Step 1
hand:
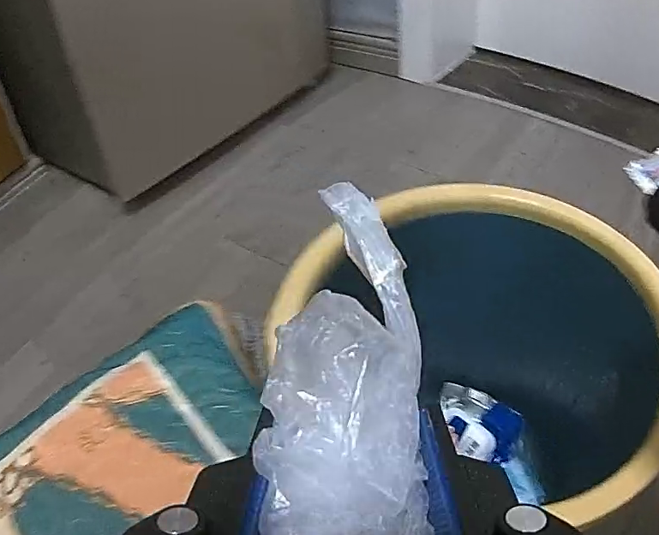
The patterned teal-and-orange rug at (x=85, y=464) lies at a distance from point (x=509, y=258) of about 33.5 centimeters.
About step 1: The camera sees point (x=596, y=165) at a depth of 82.9 centimeters.
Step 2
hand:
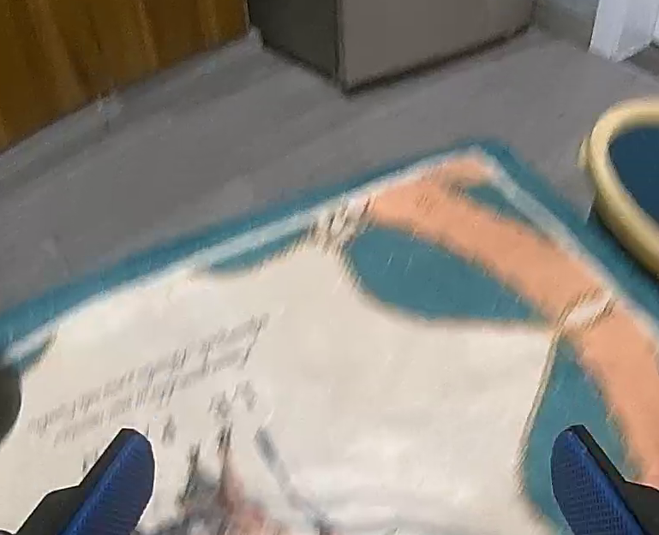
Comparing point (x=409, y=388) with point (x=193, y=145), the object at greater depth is point (x=193, y=145).
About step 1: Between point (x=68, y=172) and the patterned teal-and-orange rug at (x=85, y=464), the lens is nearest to the patterned teal-and-orange rug at (x=85, y=464).
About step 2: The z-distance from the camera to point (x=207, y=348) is 31.0 centimeters.
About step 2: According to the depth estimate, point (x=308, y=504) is 24.4 centimeters from the camera.
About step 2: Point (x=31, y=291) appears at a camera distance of 67.0 centimeters.
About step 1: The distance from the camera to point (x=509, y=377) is 47.6 centimeters.
